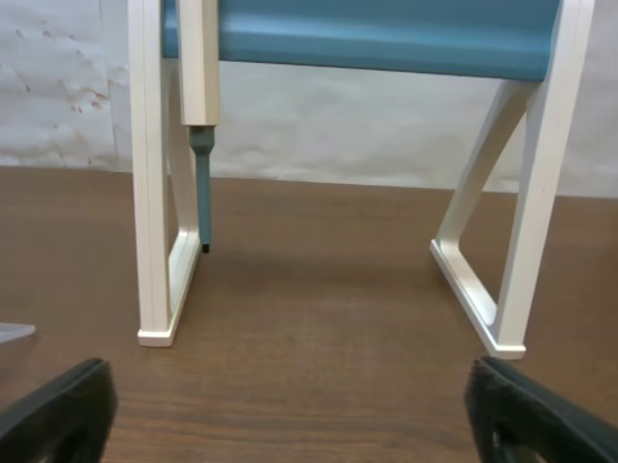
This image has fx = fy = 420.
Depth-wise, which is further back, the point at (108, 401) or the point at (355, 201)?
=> The point at (355, 201)
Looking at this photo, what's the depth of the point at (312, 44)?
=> 270 millimetres
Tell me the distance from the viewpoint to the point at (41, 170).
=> 590 millimetres
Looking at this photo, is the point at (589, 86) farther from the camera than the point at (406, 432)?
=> Yep
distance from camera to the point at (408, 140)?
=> 613 millimetres
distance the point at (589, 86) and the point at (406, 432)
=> 572 millimetres
